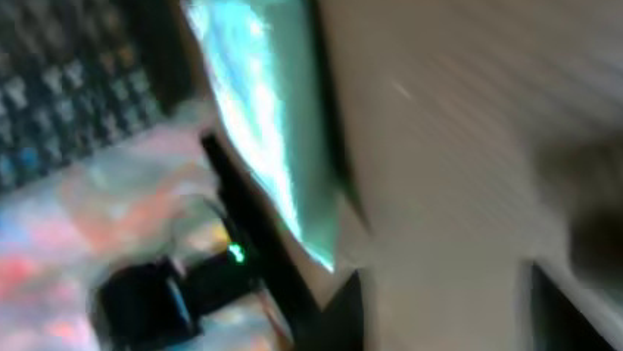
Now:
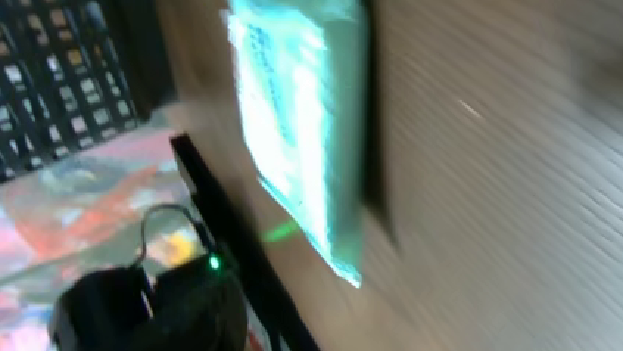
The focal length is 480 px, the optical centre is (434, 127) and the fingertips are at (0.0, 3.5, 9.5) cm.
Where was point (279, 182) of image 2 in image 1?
[261, 172]
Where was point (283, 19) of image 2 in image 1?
[228, 7]
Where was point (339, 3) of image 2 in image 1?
out of view
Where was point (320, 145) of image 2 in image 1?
[277, 131]
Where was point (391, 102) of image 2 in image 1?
[341, 84]
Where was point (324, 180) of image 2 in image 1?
[286, 167]
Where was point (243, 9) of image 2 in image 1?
out of view
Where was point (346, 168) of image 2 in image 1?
[306, 154]
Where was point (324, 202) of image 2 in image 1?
[289, 190]
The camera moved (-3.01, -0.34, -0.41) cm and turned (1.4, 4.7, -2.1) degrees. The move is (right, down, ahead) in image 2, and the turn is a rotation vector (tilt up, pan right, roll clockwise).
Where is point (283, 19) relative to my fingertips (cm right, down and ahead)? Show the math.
Match in image 1: (228, 7)
Lens distortion: small
Without the rotation = (228, 7) rotated by (-1.4, -4.7, 2.1) degrees = (186, 6)
Parallax in x = 186 − 283 = -97 px
Pixels from centre = 186 − 434 = -248 px
Depth = (focal length × move right − pixels from centre × move ahead) / parallax = (480 × (-3.01) − (-248) × (-0.41)) / (-97) = (-1444.8 − 101.68) / (-97) = -1546.48 / (-97) = 15.9 cm
Right of the camera = (x − centre x) × depth / focal length = (283 − 434) × 15.9 / 480 = -5.0 cm
Down from the camera = (y − centre y) × depth / focal length = (19 − 127) × 15.9 / 480 = -3.6 cm
From the fingertips = (right, down, depth) − fingertips = (-5.0, -3.6, 15.9) − (0.0, 3.5, 9.5) = (-5.0, -7.1, 6.4) cm
Is that point where the fingertips would close? no
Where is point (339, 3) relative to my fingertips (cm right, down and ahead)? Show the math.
Match in image 1: out of view, so can't triangulate
Estimated depth ≈ 14.7 cm
Right of the camera = (x − centre x) × depth / focal length = (339 − 434) × 14.7 / 480 = -2.9 cm
Down from the camera = (y − centre y) × depth / focal length = (3 − 127) × 14.7 / 480 = -3.8 cm
From the fingertips = (right, down, depth) − fingertips = (-2.9, -3.8, 14.7) − (0.0, 3.5, 9.5) = (-2.9, -7.3, 5.2) cm
Is that point where the fingertips would close? no
